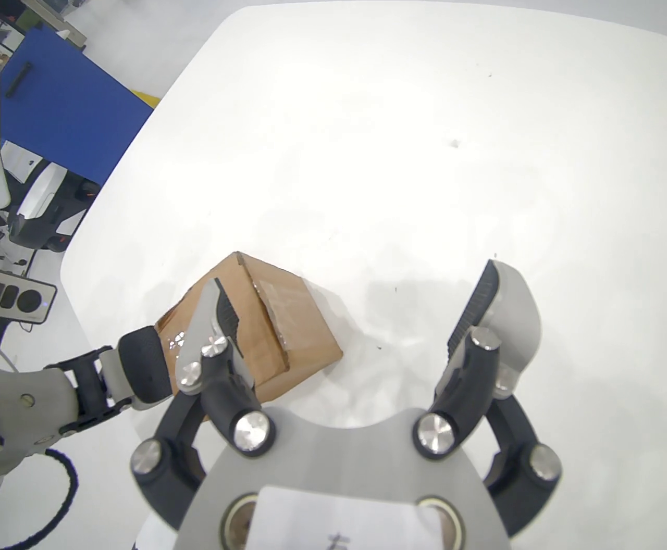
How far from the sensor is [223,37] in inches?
16.81

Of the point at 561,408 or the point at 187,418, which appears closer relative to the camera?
the point at 187,418

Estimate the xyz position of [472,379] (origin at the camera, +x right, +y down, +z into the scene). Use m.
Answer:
(0.037, 0.033, 0.070)

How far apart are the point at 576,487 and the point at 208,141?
0.493 metres

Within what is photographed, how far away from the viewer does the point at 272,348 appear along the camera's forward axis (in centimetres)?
12.7

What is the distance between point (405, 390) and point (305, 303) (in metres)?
0.096

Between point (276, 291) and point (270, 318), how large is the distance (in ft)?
0.094

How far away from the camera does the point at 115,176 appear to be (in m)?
0.415

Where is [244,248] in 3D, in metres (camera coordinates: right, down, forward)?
(-0.104, -0.015, 0.266)

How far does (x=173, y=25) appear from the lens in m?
2.378

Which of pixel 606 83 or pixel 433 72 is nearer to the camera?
pixel 606 83

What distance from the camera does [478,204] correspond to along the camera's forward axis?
197 millimetres

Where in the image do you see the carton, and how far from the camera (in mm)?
[282,323], 142 mm

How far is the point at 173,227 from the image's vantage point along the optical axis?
31.8cm

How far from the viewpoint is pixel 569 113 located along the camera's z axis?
19.3cm

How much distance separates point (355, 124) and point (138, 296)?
0.335m

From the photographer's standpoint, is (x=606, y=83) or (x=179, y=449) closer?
(x=179, y=449)

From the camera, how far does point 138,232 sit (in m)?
0.343
